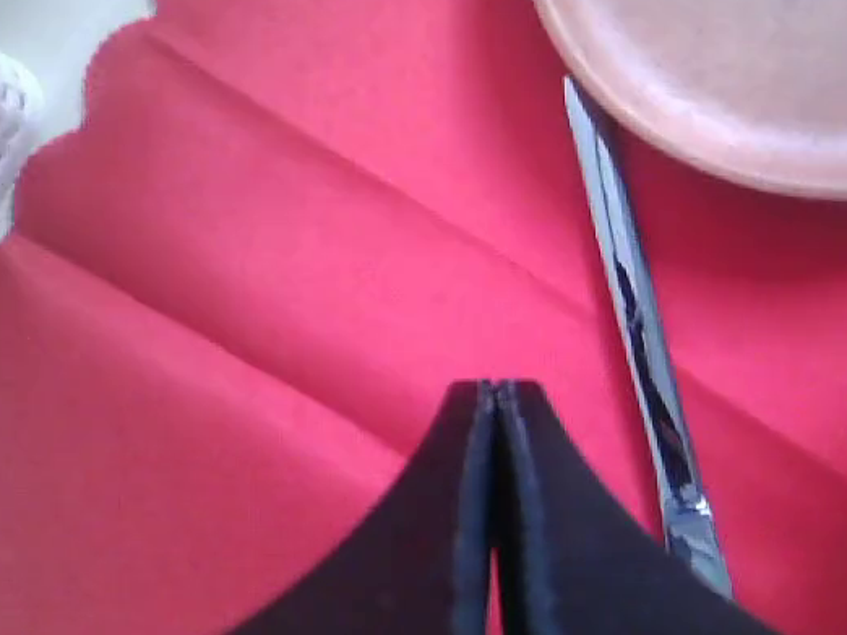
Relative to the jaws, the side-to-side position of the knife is 4.5 centimetres to the right.
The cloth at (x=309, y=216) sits 10.4 centimetres from the gripper's fingertips.
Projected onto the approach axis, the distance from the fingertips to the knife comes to 4.9 centimetres.
